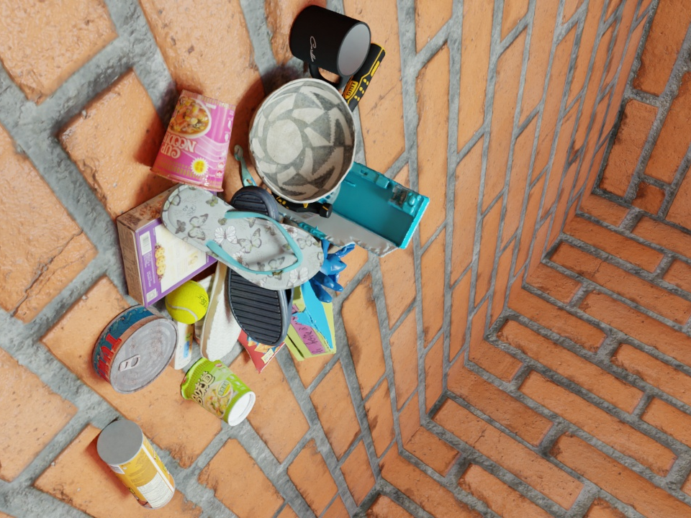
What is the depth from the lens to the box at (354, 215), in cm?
106.9
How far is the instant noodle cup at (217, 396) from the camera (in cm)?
118.7
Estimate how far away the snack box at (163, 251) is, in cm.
92.6
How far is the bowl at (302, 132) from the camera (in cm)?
98.5
